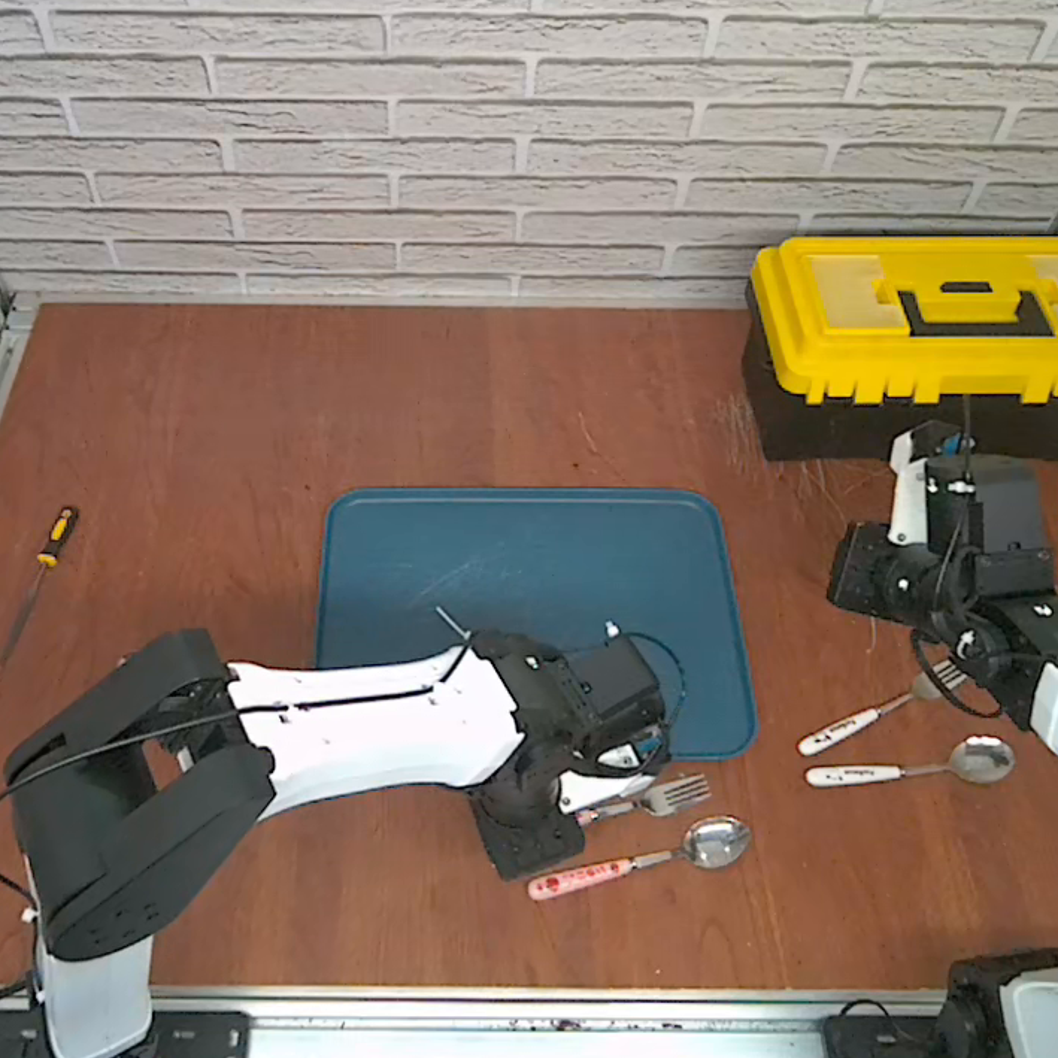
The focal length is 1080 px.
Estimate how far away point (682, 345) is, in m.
1.20
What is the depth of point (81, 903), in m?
0.46
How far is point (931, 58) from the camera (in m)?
1.03
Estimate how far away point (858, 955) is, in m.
0.81
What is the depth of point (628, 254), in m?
1.22
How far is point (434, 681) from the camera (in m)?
0.58
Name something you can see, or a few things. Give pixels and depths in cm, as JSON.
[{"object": "white handled fork", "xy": [812, 743], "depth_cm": 90.2}, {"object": "yellow black toolbox", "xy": [854, 345], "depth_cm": 97.2}, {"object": "yellow black handled file", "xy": [60, 531], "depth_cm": 103.1}]
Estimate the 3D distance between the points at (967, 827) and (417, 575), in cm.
50.2
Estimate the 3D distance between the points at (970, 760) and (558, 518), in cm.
40.3
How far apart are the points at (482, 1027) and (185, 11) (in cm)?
88.4
